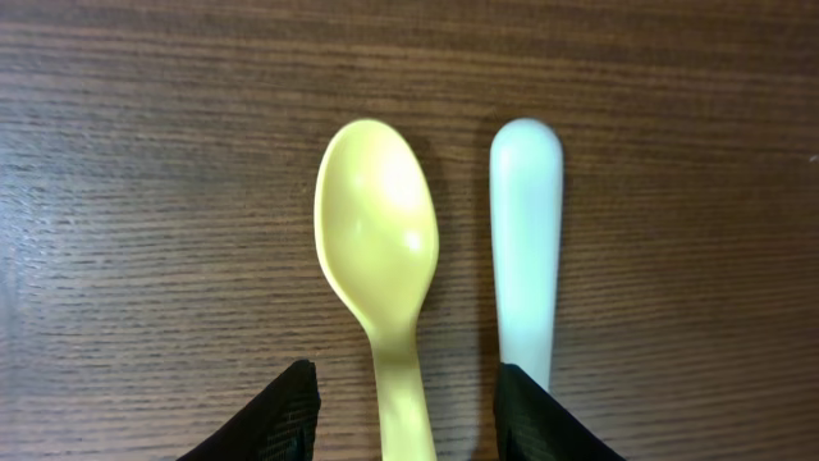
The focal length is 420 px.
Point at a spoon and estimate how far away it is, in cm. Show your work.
Position in the image: (527, 153)
Endpoints: (493, 254), (558, 254)
Apparent size = 558 − 493 = 65 px
True size ≈ 1.9 cm
Distance from the camera = focal length × true size / apparent size = 420 × 1.9 / 65 = 12.3 cm
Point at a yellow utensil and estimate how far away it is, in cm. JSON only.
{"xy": [376, 226], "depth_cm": 11.2}
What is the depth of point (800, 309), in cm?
14.1
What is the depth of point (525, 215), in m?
0.12
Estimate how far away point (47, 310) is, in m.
0.11
